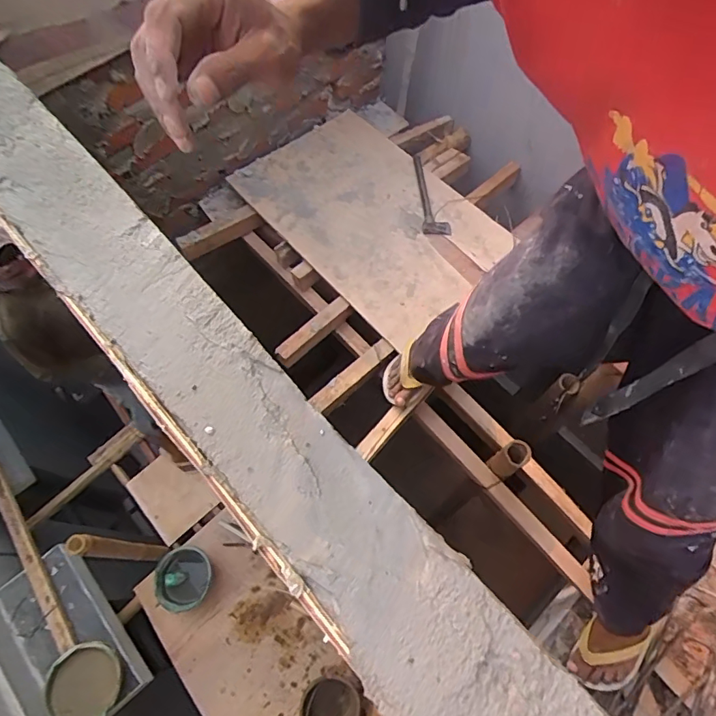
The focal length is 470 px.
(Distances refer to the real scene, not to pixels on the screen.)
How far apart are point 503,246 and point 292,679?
2176 mm

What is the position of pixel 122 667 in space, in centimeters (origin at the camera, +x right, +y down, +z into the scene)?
(-91.9, 120.7, 185.0)

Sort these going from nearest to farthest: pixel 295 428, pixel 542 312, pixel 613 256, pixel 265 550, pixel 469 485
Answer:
pixel 265 550, pixel 295 428, pixel 613 256, pixel 542 312, pixel 469 485

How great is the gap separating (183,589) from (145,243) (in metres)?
2.24

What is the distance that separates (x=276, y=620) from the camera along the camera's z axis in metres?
2.35

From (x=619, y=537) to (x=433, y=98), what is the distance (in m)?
1.33

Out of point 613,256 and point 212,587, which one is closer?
point 613,256

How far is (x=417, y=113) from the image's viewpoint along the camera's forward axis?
149.1 centimetres

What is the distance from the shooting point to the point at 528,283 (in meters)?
0.55

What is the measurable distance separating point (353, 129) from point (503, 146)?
1.512 ft

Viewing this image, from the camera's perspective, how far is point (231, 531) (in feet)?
8.16

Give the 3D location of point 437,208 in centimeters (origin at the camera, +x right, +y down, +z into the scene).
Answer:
(21.6, -40.8, 129.3)

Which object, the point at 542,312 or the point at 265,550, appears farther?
the point at 542,312

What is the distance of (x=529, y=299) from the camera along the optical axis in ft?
1.83

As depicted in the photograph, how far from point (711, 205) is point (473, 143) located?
1357 mm

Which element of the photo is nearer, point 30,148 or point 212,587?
point 30,148

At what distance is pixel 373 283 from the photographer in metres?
1.19

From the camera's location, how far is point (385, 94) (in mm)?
1619

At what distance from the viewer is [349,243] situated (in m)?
1.25

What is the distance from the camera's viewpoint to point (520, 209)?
1379 mm

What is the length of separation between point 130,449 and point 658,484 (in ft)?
8.60

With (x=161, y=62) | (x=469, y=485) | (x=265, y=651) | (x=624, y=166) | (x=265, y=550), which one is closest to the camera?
(x=161, y=62)

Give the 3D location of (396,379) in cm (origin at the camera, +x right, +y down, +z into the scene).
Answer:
(8.7, 4.9, 106.1)
